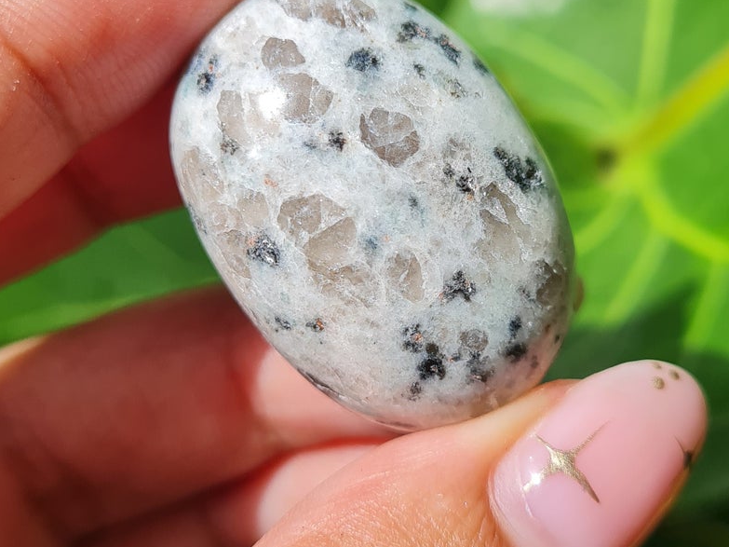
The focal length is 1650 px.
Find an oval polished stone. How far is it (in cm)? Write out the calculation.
Pixel: (373, 199)
Edge pixels: (244, 1), (506, 401)
Size in pixels = √((506 - 244)² + (401 - 1)²) = 478 px
Real size ≈ 3.4 cm
Distance from the camera = focal length × real size / size in pixels = 1650 × 3.4 / 478 = 11.7 cm
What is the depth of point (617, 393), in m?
0.118
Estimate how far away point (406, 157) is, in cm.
11.6
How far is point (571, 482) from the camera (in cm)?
11.7
